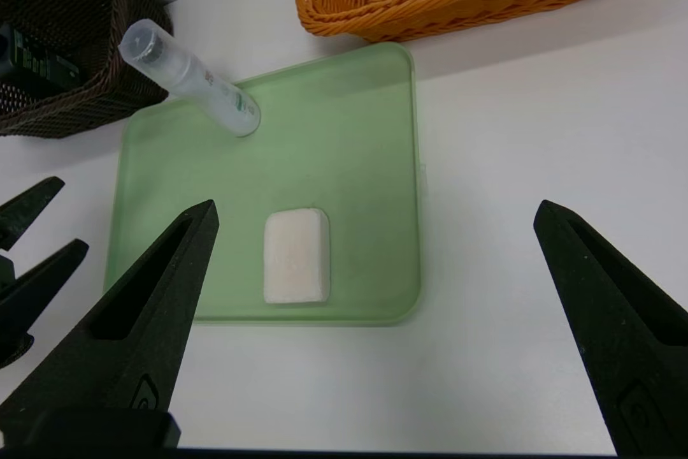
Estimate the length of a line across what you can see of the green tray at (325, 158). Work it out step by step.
Real size ≈ 27.3 cm
Edges: (262, 75), (262, 322)
Apparent size = 322 - 75 = 247 px
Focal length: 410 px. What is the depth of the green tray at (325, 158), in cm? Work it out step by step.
Distance = focal length × real size / apparent size = 410 × 27.3 / 247 = 45.3 cm
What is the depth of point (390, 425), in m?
0.338
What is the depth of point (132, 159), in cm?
53.2
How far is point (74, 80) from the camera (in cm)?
57.2
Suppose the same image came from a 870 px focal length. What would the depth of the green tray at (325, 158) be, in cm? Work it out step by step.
Distance = focal length × real size / apparent size = 870 × 27.3 / 247 = 96.2 cm
